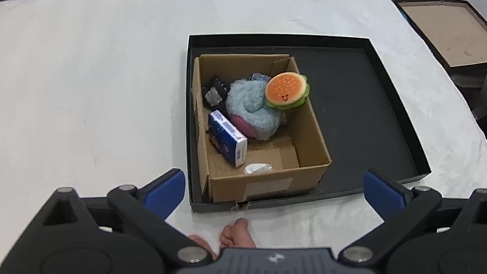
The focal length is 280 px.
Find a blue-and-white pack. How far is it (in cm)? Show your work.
Position in the image: (228, 137)
Edges: (208, 121), (245, 157)
Size in the image = sqrt((245 - 208)^2 + (157 - 121)^2) = 52 px
True size: about 7.3 cm
Depth = focal length * true size / size in the image = 280 * 7.3 / 52 = 39.3 cm
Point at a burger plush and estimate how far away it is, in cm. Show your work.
Position in the image: (287, 90)
Edges: (265, 96), (308, 84)
Size in the image = sqrt((308 - 265)^2 + (96 - 84)^2) = 45 px
True size: about 6.2 cm
Depth = focal length * true size / size in the image = 280 * 6.2 / 45 = 38.6 cm
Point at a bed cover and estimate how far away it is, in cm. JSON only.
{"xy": [89, 78], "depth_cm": 45.8}
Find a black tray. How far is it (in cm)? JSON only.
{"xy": [374, 109], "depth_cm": 54.0}
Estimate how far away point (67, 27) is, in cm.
53.5
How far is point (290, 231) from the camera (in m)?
0.370
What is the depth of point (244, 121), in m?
0.395
